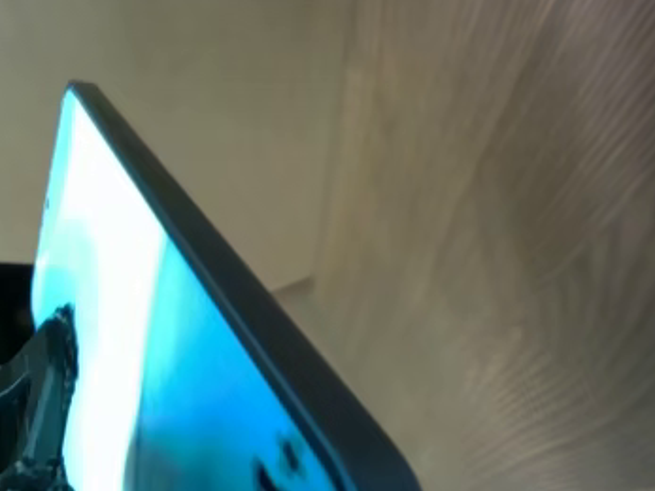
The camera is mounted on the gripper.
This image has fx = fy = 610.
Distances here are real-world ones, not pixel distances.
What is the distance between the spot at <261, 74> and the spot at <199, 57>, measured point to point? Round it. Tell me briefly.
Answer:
I get 6 centimetres.
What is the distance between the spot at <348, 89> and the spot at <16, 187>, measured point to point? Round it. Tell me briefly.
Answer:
I get 29 centimetres.
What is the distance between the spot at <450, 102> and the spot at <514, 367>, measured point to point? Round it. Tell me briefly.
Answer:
I get 20 centimetres.
